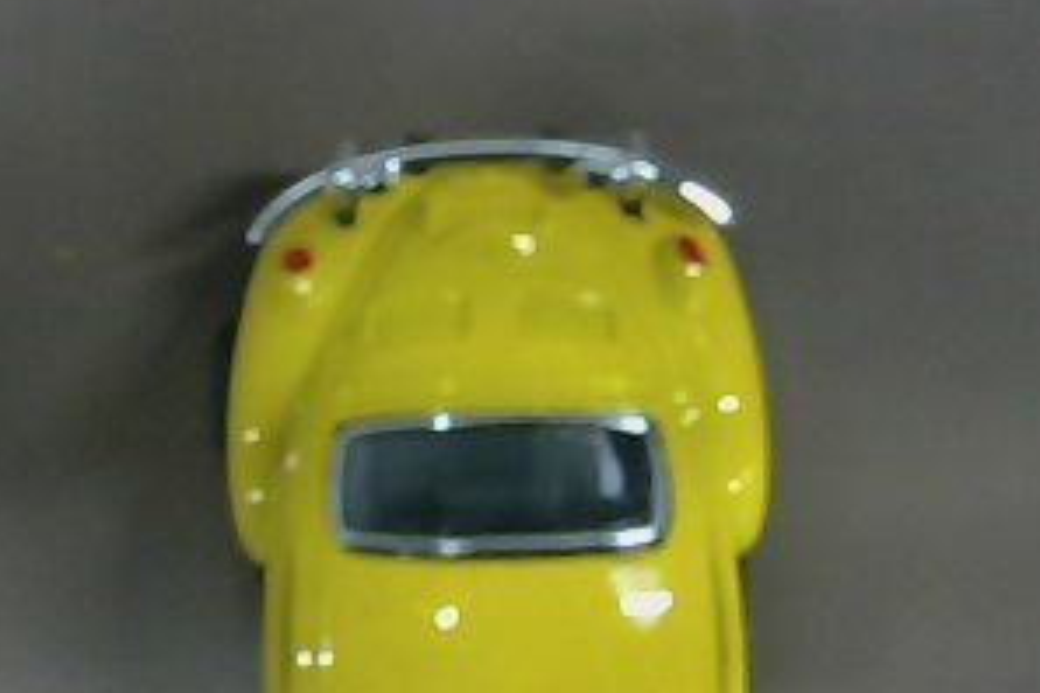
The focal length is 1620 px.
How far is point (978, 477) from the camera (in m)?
0.156
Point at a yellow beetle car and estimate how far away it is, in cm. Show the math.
Location: (498, 421)
Edge pixels: (267, 658), (744, 658)
Size in the image = 744 - 267 = 477 px
True size ≈ 3.9 cm
Depth = focal length × true size / size in the image = 1620 × 3.9 / 477 = 13.2 cm
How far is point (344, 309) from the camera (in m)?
0.134
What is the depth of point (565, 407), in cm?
12.8
